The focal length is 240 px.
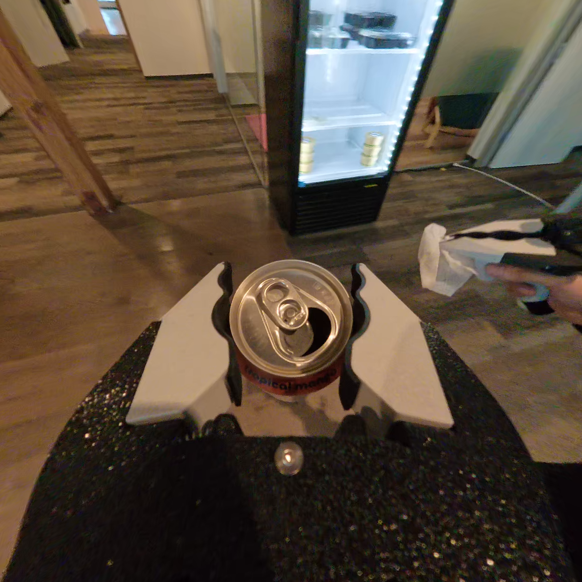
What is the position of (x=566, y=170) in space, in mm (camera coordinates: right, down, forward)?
(3100, -1350, 2743)

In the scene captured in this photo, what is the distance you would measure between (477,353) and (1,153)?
15.718 feet

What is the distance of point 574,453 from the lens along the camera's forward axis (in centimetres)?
107.8

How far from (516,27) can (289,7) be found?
2.27 m

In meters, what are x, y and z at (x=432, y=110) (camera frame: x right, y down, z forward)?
(1.799, -2.305, 3.113)

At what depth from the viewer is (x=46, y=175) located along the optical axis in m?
2.41

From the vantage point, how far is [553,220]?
271 mm

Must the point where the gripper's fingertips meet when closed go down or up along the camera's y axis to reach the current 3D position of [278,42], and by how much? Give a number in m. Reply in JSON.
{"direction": "up", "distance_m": 1.256}

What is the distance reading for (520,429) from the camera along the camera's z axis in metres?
1.13

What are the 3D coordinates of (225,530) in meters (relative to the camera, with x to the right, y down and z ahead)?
(-0.011, 0.040, 0.041)

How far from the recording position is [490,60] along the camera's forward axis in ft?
6.97

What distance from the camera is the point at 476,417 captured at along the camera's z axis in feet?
0.20

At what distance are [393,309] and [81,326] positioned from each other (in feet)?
5.94

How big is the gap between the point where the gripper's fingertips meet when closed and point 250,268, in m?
1.58

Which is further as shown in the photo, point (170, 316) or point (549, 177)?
point (549, 177)

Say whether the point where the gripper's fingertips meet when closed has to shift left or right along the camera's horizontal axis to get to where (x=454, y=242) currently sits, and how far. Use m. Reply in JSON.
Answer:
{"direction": "right", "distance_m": 0.196}

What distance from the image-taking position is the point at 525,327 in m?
1.48

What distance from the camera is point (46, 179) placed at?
2.38 m

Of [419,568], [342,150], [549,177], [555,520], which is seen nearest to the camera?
[419,568]

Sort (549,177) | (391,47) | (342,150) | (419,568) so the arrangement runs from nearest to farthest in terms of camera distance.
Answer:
(419,568) → (391,47) → (342,150) → (549,177)

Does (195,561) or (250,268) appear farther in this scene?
(250,268)

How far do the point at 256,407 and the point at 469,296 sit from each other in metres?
1.50

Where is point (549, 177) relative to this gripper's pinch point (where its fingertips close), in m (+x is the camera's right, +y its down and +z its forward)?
(2.802, -1.217, 2.495)

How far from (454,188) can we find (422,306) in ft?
5.43

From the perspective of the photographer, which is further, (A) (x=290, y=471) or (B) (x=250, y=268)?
(B) (x=250, y=268)

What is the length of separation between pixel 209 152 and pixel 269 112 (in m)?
1.47

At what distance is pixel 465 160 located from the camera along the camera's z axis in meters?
2.82
